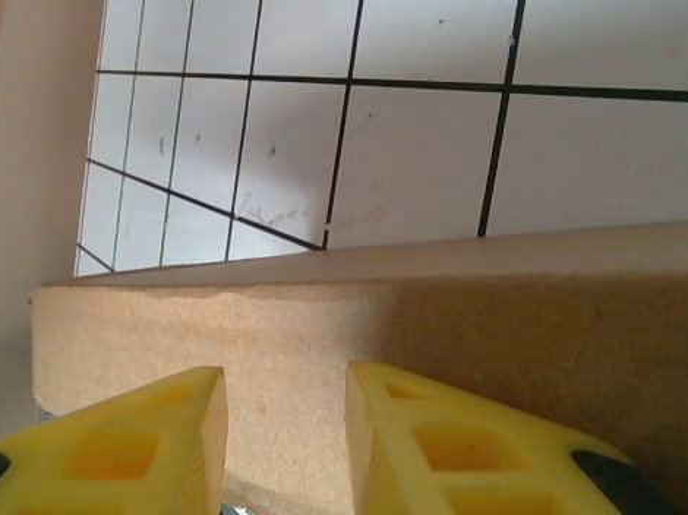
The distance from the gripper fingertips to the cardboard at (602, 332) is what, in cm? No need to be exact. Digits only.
5
